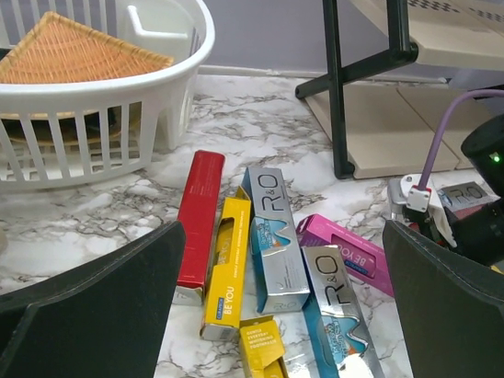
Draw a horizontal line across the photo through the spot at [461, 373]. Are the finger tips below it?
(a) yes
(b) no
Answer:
b
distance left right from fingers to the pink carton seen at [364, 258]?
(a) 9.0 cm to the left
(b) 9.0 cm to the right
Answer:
b
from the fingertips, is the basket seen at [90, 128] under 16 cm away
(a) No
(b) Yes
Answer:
a
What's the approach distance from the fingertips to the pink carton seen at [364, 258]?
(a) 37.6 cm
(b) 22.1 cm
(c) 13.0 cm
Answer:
c
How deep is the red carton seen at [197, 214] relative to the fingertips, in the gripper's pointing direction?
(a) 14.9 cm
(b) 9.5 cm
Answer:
a
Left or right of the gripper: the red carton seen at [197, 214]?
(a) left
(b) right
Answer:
a
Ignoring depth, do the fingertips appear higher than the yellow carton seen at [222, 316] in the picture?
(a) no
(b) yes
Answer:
b
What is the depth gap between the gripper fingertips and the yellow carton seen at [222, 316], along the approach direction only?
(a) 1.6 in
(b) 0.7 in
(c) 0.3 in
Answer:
a
